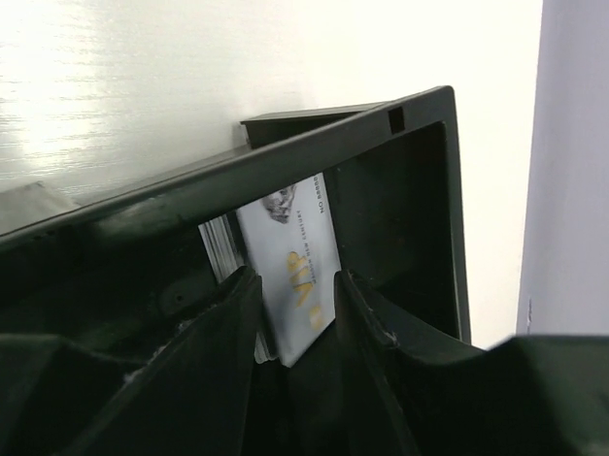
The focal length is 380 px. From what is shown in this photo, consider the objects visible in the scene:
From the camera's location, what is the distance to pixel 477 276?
340mm

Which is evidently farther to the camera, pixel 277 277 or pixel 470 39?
pixel 470 39

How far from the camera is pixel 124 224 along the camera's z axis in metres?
0.066

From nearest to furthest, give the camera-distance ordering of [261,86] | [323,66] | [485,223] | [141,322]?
[141,322]
[261,86]
[323,66]
[485,223]

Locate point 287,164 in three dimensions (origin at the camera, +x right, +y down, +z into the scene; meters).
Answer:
(-0.004, -0.014, 0.087)

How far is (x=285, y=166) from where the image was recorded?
8.6 centimetres

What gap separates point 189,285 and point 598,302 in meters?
0.421

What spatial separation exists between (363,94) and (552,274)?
0.340 meters

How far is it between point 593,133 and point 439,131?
0.335m

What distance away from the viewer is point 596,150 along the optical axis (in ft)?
1.194

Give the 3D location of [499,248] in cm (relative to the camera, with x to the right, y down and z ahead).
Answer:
(18.6, 2.0, 36.1)

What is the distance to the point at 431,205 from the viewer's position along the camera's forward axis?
0.143m

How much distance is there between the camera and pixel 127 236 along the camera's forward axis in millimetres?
67

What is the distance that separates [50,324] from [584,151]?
450 millimetres

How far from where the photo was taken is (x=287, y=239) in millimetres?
162

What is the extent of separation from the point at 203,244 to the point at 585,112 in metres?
0.395

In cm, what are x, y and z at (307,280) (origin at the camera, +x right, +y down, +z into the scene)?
(0.1, 2.4, 17.5)

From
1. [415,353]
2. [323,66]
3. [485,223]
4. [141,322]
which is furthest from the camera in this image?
[485,223]

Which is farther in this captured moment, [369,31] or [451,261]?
[369,31]

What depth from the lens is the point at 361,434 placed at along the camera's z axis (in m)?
0.090

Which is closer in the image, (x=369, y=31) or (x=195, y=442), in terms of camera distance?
(x=195, y=442)

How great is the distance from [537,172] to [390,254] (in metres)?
0.312

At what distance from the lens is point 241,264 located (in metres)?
0.157
